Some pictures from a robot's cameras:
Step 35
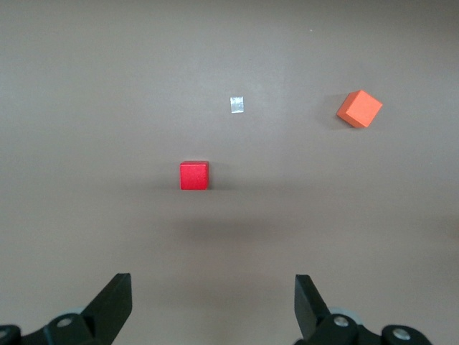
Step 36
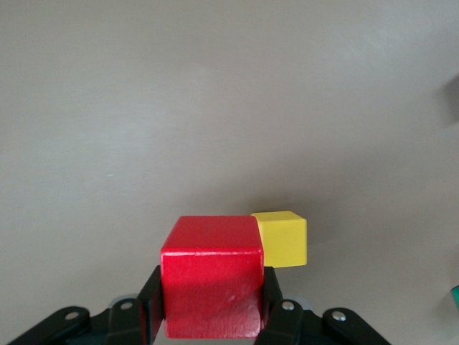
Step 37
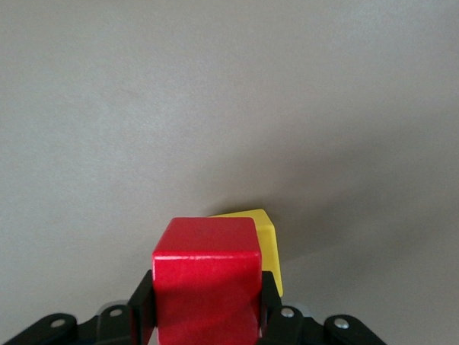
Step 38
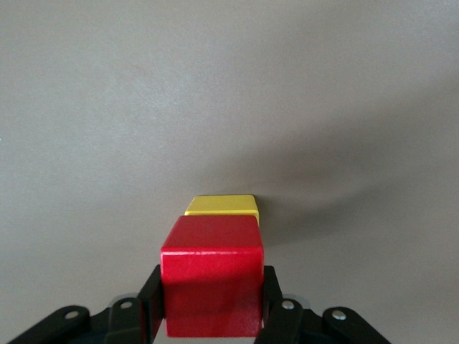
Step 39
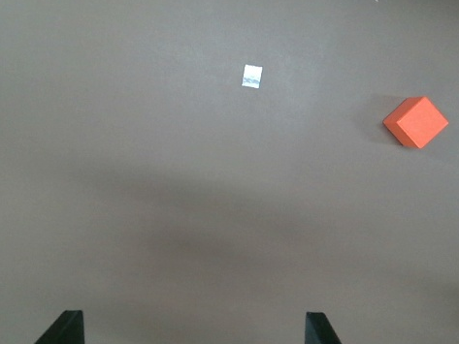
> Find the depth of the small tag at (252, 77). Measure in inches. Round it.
~21 inches.
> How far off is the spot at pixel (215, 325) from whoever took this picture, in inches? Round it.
~23 inches.
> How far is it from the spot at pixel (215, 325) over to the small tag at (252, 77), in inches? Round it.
~15 inches.
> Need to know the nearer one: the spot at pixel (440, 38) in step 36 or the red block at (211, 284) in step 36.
The red block at (211, 284) in step 36.
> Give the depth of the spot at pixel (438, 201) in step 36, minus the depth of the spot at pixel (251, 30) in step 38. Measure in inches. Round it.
6 inches.
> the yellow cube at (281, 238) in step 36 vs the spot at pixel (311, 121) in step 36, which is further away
The spot at pixel (311, 121) in step 36.
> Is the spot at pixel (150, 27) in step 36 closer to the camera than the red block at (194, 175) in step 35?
Yes.
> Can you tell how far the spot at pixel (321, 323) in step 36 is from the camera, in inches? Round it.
~4 inches.
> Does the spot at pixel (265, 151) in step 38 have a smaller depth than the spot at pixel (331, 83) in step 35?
Yes.
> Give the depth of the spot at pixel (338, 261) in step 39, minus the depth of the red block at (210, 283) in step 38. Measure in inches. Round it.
17 inches.
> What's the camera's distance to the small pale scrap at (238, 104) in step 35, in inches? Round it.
~21 inches.
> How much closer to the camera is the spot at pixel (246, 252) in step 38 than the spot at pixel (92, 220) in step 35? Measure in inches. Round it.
18 inches.
